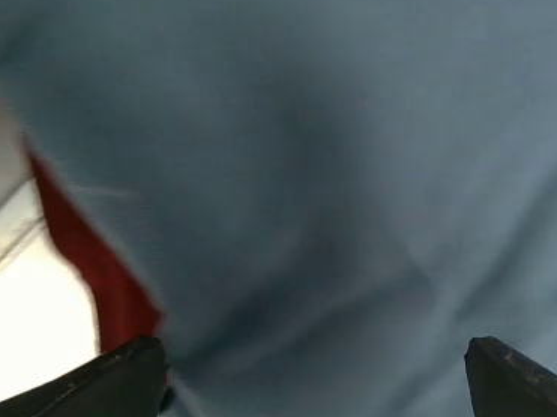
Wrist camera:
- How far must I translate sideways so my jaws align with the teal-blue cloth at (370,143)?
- 1.4 centimeters right
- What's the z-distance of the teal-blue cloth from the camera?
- 13.5 centimeters
